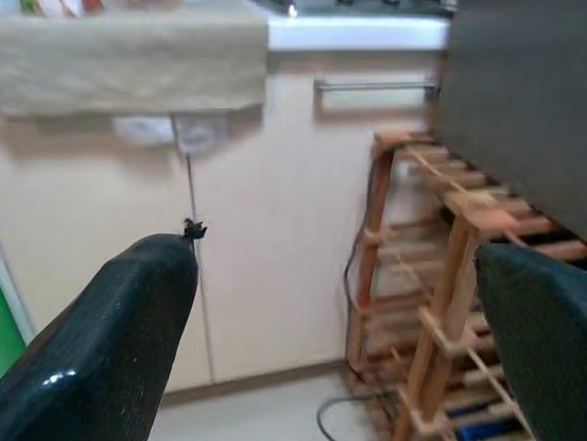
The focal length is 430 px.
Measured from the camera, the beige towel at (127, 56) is 52.0 centimetres away.
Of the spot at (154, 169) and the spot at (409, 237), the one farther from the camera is the spot at (409, 237).
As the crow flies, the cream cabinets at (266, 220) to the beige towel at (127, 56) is 32.5 centimetres.
